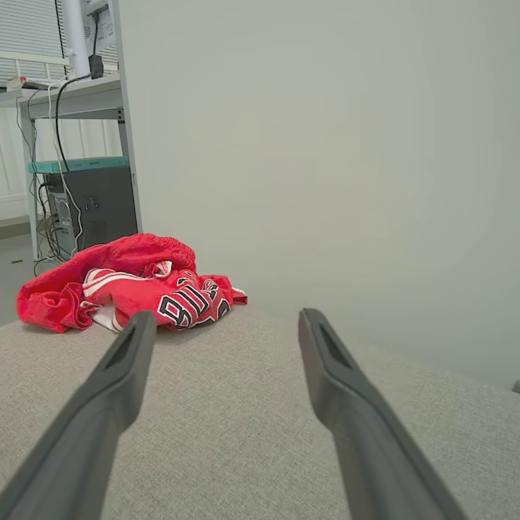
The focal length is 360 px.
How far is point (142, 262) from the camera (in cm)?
48.8
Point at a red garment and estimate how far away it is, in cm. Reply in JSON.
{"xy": [136, 269], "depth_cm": 49.1}
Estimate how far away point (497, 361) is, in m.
0.547
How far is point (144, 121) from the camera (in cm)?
91.5
